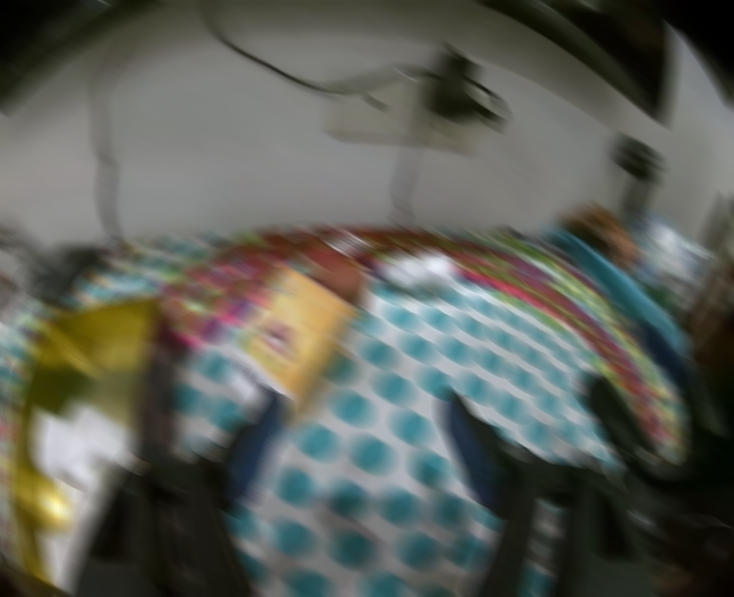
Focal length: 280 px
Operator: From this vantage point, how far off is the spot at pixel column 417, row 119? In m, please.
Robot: 0.249 m.
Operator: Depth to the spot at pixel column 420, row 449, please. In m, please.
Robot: 0.174 m.
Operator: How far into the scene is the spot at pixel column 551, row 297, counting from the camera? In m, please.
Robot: 0.301 m.
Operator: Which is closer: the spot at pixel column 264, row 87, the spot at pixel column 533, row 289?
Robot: The spot at pixel column 264, row 87.
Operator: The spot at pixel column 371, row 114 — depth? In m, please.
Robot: 0.241 m.
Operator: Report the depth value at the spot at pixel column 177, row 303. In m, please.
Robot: 0.234 m.
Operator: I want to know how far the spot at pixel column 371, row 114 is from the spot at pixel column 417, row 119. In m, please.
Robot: 0.051 m.
